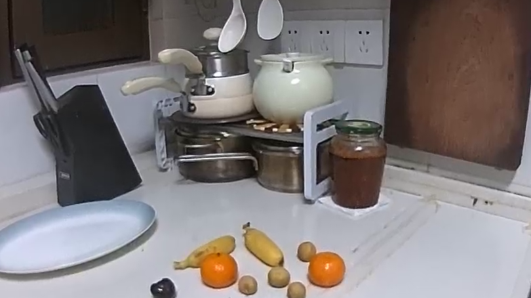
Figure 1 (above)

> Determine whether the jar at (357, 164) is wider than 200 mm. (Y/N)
N
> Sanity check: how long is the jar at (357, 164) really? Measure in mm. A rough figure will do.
158
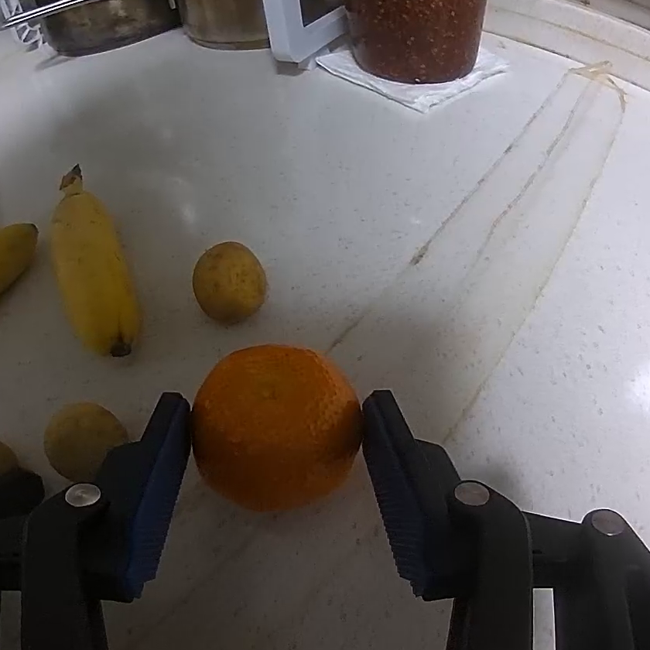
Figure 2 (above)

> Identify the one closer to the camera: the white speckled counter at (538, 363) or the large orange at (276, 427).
large orange
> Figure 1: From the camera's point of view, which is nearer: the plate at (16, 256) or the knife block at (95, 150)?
plate
